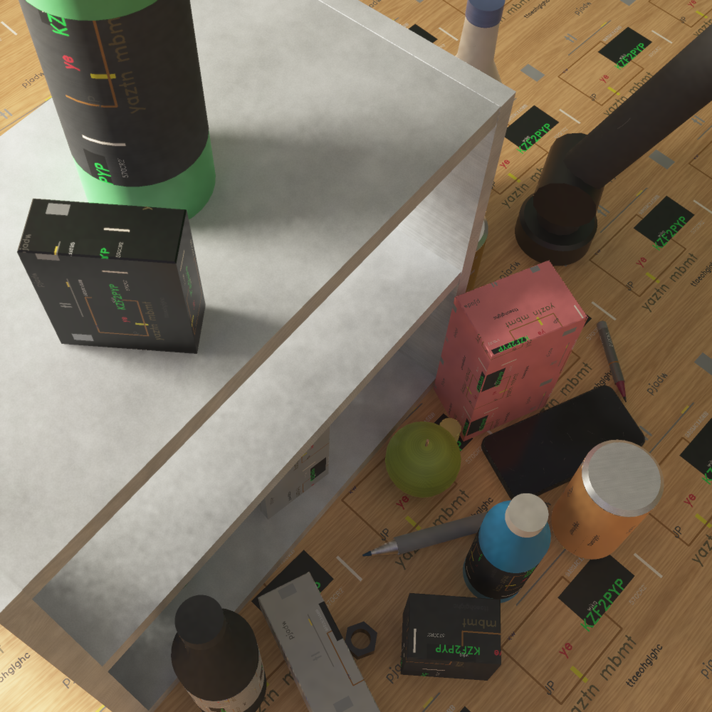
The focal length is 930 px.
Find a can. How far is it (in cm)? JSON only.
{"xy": [606, 498], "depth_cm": 73.7}
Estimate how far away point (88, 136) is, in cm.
46.4
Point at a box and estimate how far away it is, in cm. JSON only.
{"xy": [451, 636], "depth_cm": 73.2}
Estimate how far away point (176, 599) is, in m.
0.792
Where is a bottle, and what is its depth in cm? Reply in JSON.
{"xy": [508, 547], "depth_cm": 71.1}
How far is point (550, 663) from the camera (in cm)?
79.3
